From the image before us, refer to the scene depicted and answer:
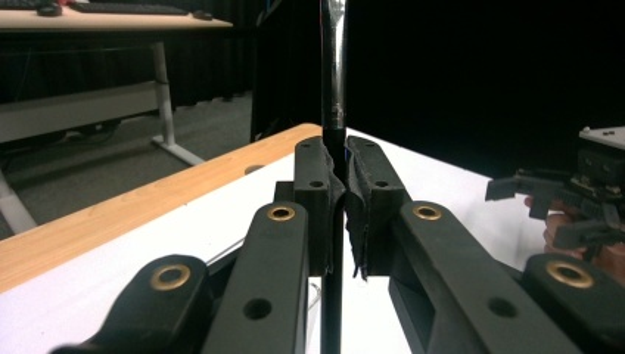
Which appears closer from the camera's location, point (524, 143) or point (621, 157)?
point (621, 157)

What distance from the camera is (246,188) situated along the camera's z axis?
450mm

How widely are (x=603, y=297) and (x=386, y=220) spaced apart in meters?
0.042

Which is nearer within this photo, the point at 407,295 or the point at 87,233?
the point at 407,295

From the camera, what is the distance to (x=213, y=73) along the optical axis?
2351 mm

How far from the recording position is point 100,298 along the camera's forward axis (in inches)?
10.79

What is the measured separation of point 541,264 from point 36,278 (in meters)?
0.374

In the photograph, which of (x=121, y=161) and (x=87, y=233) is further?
(x=121, y=161)

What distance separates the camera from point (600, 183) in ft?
1.057

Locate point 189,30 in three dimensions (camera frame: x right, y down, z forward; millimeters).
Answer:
(-433, -520, 1130)

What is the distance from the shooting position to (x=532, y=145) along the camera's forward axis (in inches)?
31.52

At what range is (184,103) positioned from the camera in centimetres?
229.4

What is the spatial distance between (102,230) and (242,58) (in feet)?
7.737

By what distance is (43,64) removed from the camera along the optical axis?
1.364m

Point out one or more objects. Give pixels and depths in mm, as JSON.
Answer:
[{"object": "pen", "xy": [335, 89], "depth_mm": 100}]

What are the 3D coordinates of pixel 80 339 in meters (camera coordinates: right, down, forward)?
(-0.177, 0.125, 0.242)

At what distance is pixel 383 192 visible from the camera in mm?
80

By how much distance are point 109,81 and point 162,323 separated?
1.887 metres
